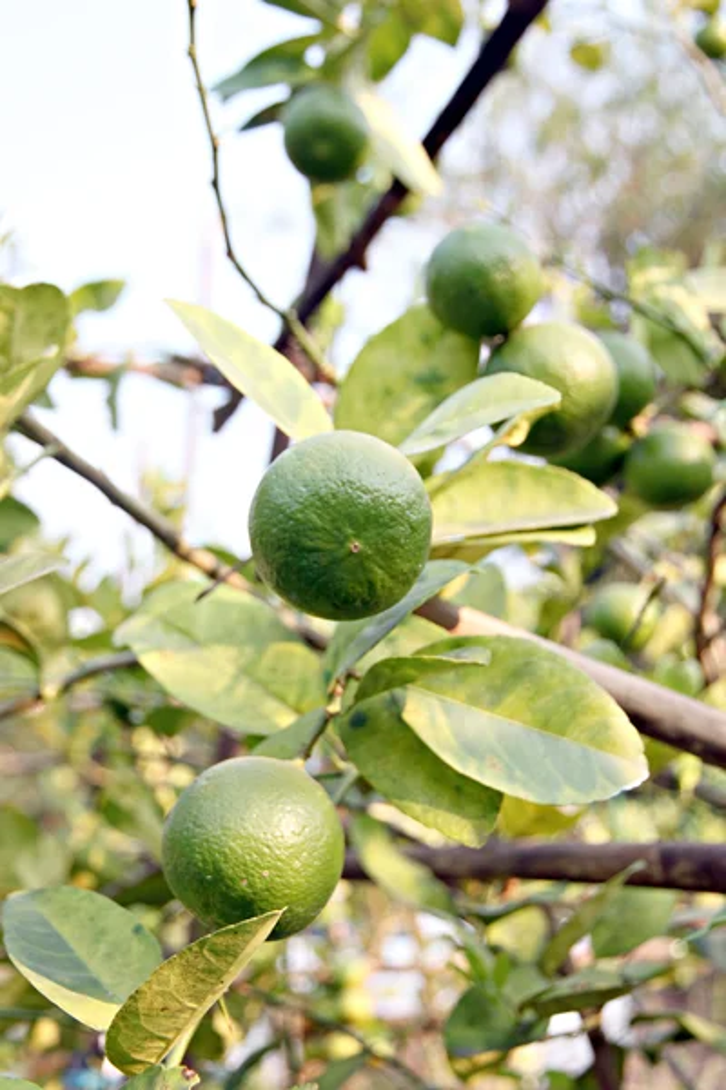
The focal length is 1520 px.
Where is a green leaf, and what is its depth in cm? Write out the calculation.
Position in the image: (516, 720)
Edge pixels: (374, 669), (647, 771)
Size in pixels = sqrt((647 - 374)^2 + (771 - 669)^2) = 291 px
True size: about 7.5 cm
Distance = focal length * true size / size in pixels = 1520 * 7.5 / 291 = 39.2 cm
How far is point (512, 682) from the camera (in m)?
0.400
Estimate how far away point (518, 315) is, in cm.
50.7
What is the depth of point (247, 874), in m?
0.367
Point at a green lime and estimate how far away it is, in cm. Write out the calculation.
Position in the image: (340, 525)
Edge pixels: (331, 618), (353, 433)
Size in pixels = sqrt((353 - 331)^2 + (618 - 433)^2) = 186 px
True size: about 4.6 cm
Distance = focal length * true size / size in pixels = 1520 * 4.6 / 186 = 37.6 cm
